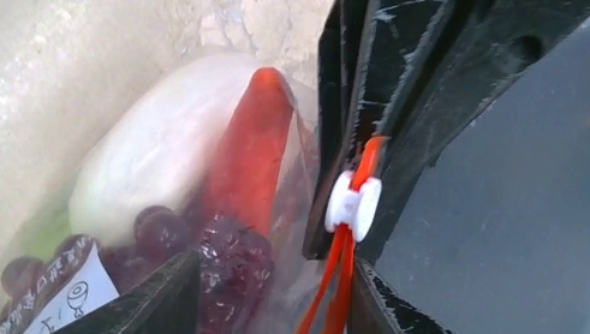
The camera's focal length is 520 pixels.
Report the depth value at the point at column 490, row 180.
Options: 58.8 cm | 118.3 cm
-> 58.8 cm
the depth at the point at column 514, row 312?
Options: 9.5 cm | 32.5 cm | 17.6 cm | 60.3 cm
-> 60.3 cm
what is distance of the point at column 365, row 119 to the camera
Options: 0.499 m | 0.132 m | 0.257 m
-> 0.132 m
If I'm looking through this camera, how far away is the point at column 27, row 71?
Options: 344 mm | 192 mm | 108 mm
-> 344 mm
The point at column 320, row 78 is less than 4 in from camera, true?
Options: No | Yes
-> No
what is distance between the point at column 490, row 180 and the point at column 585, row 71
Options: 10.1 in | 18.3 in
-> 10.1 in
